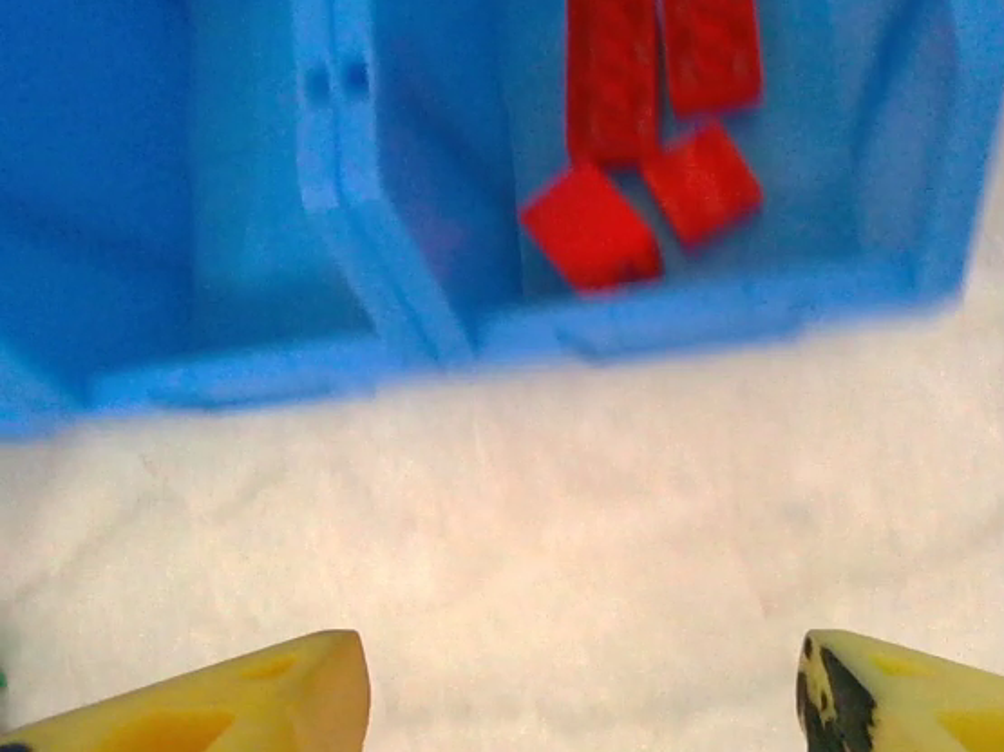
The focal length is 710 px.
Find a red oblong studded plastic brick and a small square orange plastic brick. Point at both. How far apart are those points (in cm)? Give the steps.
Red oblong studded plastic brick: pixel (612, 18), depth ≈ 25.2 cm
Small square orange plastic brick: pixel (585, 225), depth ≈ 23.9 cm
Gap across the image ≈ 7.8 cm
Depth gap = 25.2 - 23.9 = 1.3 cm
Straight-line distance = sqrt(gap across the image^2 + depth gap^2) = sqrt(7.8^2 + 1.3^2) = 7.9 cm
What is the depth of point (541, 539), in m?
0.27
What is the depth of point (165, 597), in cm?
30.6
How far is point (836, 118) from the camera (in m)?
0.25
